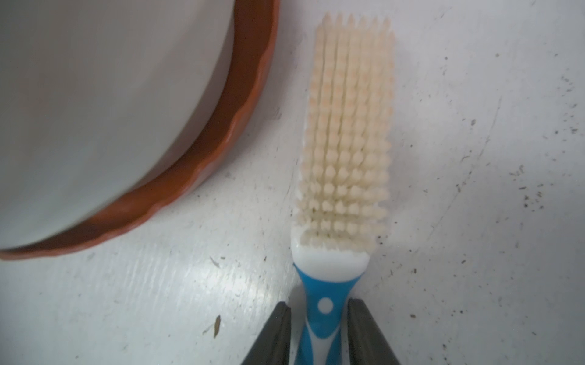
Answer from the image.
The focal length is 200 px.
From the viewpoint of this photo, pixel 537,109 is 100 mm away.
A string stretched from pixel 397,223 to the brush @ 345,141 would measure 47 mm.
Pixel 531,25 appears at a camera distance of 102 mm.
